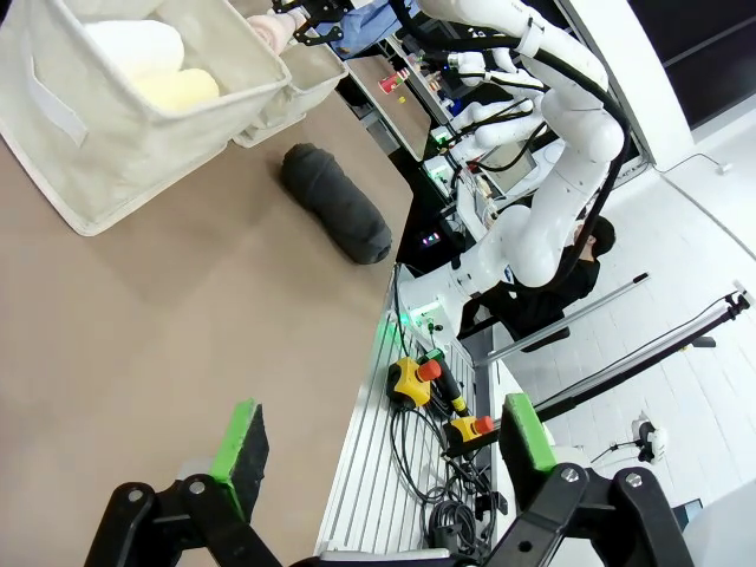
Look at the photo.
[request] Looking at the picture, what's the actual width of the dark charcoal towel at (315, 182)?
a: 44 mm b: 69 mm c: 28 mm
[reply] b
[request] how long the dark charcoal towel at (315, 182) in real life
a: 212 mm b: 121 mm
[reply] a
[request] Camera-to-dark charcoal towel at (315, 182) range?
a: 585 mm b: 1246 mm
[reply] a
